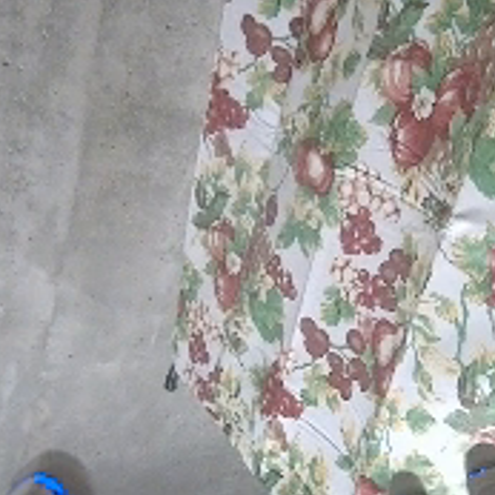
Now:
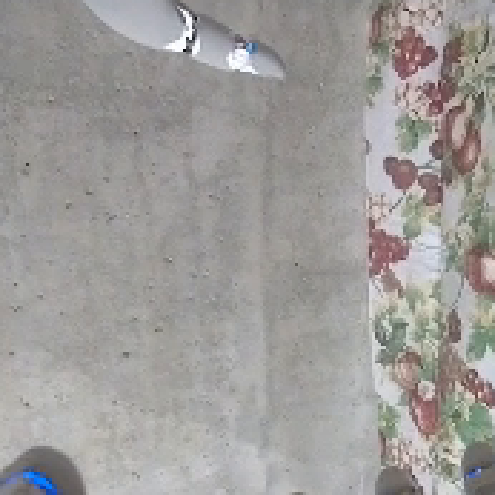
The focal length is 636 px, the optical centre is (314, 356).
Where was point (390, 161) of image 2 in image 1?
[248, 20]
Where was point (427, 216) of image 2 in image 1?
[272, 92]
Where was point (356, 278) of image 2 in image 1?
[189, 131]
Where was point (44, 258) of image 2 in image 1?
out of view
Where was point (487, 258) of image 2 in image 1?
[314, 154]
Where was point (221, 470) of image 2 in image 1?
[2, 286]
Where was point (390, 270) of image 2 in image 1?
[224, 134]
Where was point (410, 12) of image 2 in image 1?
out of view
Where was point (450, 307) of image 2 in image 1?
[272, 191]
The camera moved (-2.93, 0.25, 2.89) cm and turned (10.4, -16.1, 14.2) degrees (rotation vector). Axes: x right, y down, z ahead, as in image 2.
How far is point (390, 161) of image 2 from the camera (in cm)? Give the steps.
Same point in image 1: (248, 20)
Lens distortion: small, but non-square pixels can throw off triangulation
Depth by eye ≈ 98.3 cm
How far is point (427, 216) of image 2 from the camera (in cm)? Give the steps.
Same point in image 1: (272, 92)
Lens distortion: small, but non-square pixels can throw off triangulation
Depth by eye ≈ 95.2 cm
